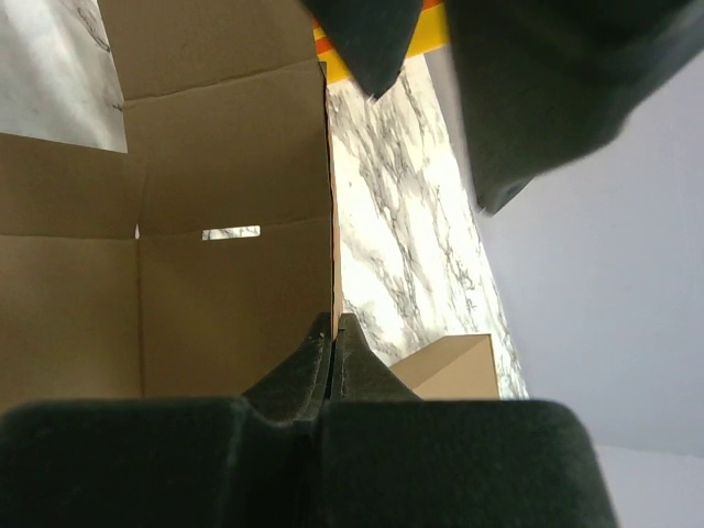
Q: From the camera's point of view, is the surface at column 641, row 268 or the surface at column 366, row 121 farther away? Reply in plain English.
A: Probably the surface at column 641, row 268.
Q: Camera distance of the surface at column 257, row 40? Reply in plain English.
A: 6.7 in from the camera.
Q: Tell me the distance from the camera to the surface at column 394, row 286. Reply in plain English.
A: It's 16.1 in away.
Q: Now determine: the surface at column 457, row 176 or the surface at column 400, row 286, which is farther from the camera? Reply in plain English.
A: The surface at column 457, row 176 is more distant.
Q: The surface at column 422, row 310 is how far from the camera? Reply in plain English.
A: It's roughly 17.7 in from the lens.
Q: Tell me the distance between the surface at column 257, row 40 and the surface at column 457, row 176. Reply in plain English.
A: It's about 17.2 in.
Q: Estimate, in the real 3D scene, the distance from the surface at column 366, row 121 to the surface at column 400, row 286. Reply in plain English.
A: About 6.3 in apart.
